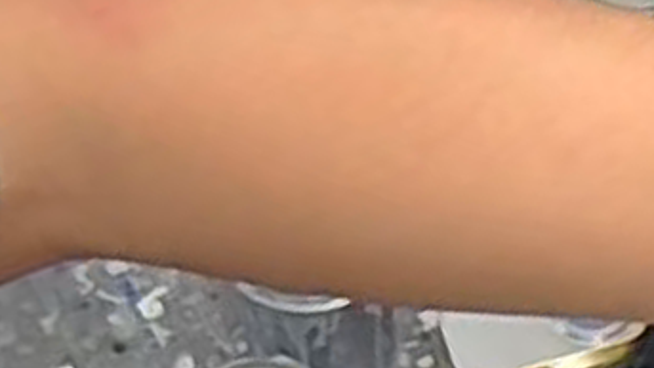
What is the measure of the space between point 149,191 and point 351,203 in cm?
4.1

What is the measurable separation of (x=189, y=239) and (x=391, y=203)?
0.046 meters

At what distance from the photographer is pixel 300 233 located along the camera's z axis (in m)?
0.301

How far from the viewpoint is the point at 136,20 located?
28.7 cm

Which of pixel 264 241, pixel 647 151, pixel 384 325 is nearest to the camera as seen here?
pixel 647 151

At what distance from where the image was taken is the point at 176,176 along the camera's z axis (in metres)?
0.293

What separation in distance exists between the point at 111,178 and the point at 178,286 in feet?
2.517

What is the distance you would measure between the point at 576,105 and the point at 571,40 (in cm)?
1.4

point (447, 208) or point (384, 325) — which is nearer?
point (447, 208)

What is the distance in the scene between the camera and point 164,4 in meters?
0.286

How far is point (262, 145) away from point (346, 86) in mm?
21

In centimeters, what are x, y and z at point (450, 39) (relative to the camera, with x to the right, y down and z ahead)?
(2.5, -2.9, 28.3)

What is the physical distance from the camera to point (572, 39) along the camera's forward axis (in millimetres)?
283

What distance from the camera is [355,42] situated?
0.283 meters

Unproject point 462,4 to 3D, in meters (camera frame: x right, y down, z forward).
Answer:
(0.027, -0.036, 0.287)

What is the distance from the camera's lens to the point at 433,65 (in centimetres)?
28.2

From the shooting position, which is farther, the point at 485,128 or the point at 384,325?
the point at 384,325

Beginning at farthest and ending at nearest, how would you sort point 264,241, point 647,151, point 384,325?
point 384,325, point 264,241, point 647,151

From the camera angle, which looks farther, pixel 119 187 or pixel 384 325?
pixel 384 325

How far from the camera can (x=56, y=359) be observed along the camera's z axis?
3.409 feet

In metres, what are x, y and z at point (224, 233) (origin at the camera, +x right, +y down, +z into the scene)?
(-0.021, 0.010, 0.304)

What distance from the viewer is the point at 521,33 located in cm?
28.3

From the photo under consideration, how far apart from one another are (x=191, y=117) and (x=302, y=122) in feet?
0.071
